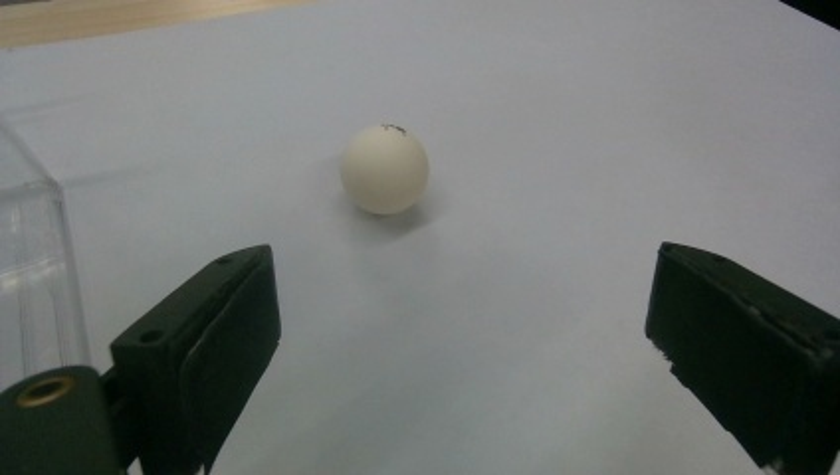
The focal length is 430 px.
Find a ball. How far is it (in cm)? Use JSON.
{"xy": [385, 171], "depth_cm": 17.7}
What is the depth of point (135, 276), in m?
0.169
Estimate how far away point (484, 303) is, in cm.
18.1
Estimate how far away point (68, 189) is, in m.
0.190
